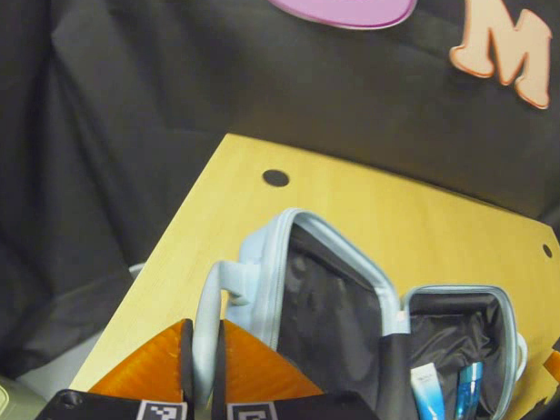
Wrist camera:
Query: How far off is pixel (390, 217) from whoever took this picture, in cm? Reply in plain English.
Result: Looking through the camera, pixel (390, 217) is about 52.9 cm away.
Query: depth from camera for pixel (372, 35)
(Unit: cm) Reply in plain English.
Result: The distance from the camera to pixel (372, 35) is 39.5 cm.
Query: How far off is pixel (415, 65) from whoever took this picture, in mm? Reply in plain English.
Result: The distance from the camera to pixel (415, 65) is 424 mm.
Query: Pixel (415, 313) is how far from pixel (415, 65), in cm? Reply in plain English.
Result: Pixel (415, 313) lies at a distance from pixel (415, 65) of about 45.2 cm.
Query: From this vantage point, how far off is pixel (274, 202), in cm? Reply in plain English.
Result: Relative to the camera, pixel (274, 202) sits at a depth of 49.1 cm.
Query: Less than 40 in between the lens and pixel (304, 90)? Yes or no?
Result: Yes
